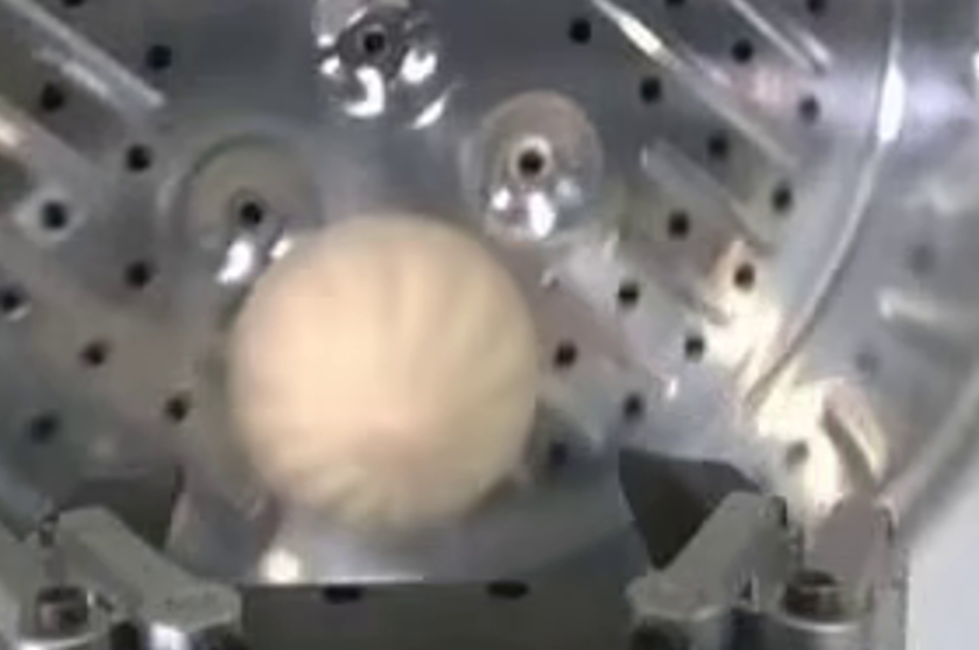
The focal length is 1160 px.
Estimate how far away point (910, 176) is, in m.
0.295
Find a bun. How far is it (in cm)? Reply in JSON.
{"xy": [379, 382], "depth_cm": 25.3}
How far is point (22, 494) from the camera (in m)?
0.277
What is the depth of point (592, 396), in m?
0.309
